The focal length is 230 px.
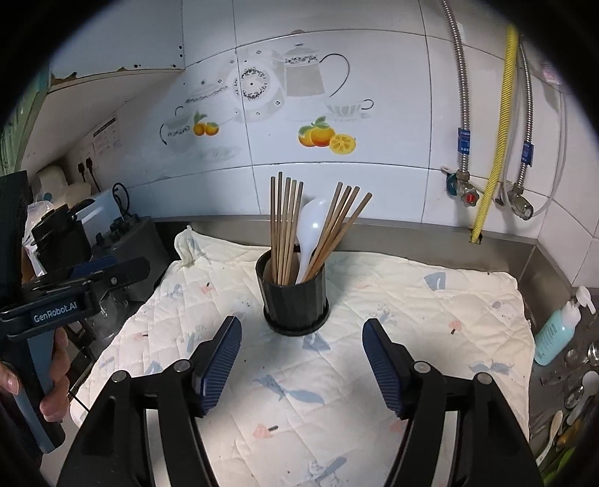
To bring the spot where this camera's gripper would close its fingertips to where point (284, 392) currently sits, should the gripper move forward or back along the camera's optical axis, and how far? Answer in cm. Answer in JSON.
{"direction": "forward", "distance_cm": 15.1}

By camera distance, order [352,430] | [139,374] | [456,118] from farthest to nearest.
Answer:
1. [139,374]
2. [456,118]
3. [352,430]

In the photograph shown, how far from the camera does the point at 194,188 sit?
48.2 centimetres

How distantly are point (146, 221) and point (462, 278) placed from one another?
70.3 centimetres

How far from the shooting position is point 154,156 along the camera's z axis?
0.448m

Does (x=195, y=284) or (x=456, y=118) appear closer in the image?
(x=456, y=118)

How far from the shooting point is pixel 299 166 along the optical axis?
39.9 centimetres

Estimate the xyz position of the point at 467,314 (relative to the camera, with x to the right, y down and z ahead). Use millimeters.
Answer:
(305, 102, 330)

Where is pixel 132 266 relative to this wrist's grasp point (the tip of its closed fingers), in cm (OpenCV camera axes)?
(-12.8, -3.0, 1.2)

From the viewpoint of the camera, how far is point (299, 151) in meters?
0.381

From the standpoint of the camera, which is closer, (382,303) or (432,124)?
(432,124)

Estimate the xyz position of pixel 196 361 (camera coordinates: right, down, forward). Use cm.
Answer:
(-4.3, 4.2, 8.1)

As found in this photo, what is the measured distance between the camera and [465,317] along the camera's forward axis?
328mm

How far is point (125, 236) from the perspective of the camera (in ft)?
1.299

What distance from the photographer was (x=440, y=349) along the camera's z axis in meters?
0.296

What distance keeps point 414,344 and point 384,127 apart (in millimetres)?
355

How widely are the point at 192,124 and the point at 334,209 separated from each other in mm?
350

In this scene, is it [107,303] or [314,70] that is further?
[107,303]

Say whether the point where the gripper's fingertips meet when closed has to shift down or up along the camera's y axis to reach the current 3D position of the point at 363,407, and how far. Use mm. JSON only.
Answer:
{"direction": "down", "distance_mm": 160}

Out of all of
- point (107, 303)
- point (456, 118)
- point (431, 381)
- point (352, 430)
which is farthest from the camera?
point (107, 303)

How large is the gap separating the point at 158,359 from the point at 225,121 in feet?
1.509

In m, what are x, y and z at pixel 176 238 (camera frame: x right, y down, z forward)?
(-0.300, -0.048, 0.497)

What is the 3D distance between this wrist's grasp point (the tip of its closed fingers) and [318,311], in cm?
23.2

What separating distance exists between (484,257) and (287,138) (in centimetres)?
46.0

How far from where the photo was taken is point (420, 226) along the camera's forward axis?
0.389 metres

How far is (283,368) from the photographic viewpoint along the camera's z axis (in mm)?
312

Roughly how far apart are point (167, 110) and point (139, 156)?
166mm
